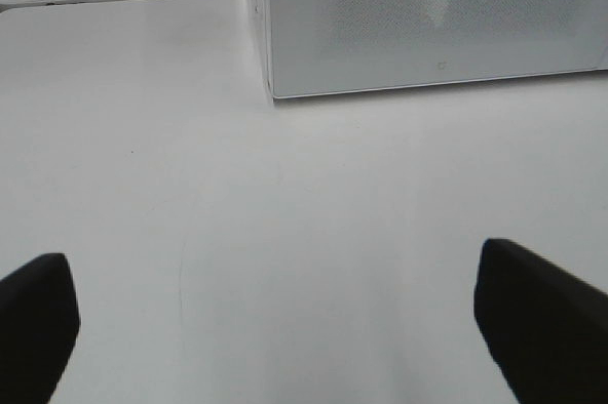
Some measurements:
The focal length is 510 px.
[request] In this picture, how far from the camera is the white box-shaped microwave oven at (x=351, y=23) in inches?
[reply] From the lens, the white box-shaped microwave oven at (x=351, y=23) is about 18.7 inches away.
[request] L/R offset to the white box-shaped microwave oven at (x=351, y=23) from the tips in inches?
[reply] Seen from the wrist camera, the white box-shaped microwave oven at (x=351, y=23) is offset from the fingertips by 3.0 inches to the right.
[request] What vertical jog, in the end effector's frame, puts the fingertips in line with the white box-shaped microwave oven at (x=351, y=23) in inches?
[reply] In the gripper's frame, the white box-shaped microwave oven at (x=351, y=23)'s up/down displacement from the approach line is 1.6 inches up.
